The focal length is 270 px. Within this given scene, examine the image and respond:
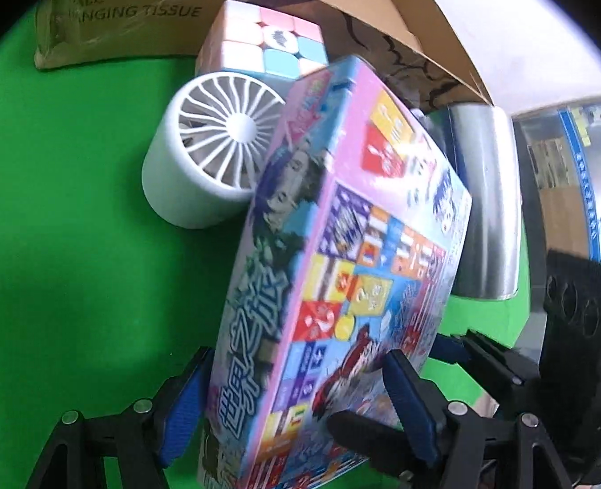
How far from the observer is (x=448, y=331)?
265 mm

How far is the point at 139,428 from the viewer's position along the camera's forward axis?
5.4 centimetres

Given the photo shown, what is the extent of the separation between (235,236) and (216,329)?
51mm

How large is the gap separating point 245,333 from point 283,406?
1.07 inches

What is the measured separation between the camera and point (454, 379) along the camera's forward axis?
0.887ft

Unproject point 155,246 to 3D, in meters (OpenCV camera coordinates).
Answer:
(-0.071, 0.000, 0.122)

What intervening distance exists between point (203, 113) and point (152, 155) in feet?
0.089

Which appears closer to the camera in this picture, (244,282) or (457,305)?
(244,282)

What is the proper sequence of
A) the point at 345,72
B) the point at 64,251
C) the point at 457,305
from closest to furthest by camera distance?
the point at 345,72, the point at 64,251, the point at 457,305

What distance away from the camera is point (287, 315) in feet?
0.231

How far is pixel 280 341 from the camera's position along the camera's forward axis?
70 mm

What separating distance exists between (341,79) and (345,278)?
0.061m

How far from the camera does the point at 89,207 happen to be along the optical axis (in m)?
0.104

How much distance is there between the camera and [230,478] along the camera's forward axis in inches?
3.01

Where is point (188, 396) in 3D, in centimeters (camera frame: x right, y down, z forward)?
(-3.9, 5.2, 7.8)

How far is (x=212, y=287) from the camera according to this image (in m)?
0.135

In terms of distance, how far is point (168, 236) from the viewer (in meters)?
0.126

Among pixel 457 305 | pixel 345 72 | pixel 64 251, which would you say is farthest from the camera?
pixel 457 305

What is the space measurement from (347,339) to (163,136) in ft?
0.318

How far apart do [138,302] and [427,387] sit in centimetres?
13.0

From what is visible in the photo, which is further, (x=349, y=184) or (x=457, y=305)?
(x=457, y=305)

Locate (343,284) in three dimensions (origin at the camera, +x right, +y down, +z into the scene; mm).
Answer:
(13, 12, 81)
